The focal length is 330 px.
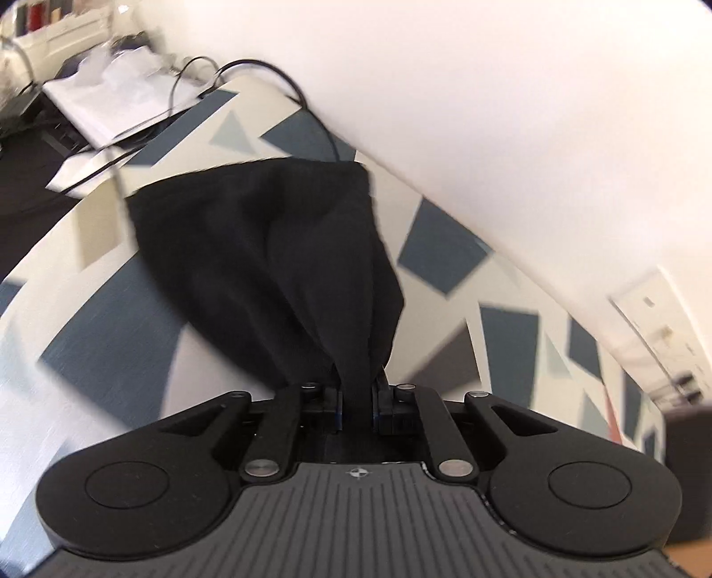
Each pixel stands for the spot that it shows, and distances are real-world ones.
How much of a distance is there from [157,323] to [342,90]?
0.300 metres

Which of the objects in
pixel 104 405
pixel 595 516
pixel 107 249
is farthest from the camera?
pixel 107 249

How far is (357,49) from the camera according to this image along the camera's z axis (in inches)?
10.81

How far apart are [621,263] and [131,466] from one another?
457 millimetres

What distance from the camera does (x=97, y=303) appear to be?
0.581 ft

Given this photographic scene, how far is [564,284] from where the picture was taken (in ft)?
1.249

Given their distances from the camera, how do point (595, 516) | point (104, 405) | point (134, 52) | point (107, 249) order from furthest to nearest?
1. point (134, 52)
2. point (107, 249)
3. point (104, 405)
4. point (595, 516)

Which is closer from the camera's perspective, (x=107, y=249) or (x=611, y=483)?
(x=611, y=483)

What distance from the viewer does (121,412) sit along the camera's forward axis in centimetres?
15.7

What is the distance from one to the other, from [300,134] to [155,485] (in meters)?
0.338

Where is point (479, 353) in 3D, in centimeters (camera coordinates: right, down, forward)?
(11.2, 5.5, 28.9)

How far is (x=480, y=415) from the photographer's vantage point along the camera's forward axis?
82 mm

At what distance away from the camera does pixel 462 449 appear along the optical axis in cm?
6.6

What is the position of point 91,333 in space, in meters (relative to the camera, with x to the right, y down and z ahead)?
(-0.178, 0.026, 0.167)

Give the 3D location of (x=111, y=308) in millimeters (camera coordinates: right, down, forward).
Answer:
(-168, 10, 180)

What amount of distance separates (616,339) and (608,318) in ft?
0.162

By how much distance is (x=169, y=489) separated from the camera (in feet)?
0.157

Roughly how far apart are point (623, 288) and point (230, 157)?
0.481m

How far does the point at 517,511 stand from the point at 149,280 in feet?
0.758

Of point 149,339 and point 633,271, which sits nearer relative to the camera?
point 149,339

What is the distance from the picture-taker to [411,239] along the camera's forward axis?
31.4 centimetres

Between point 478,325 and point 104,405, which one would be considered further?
point 478,325

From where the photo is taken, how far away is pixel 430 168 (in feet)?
1.160
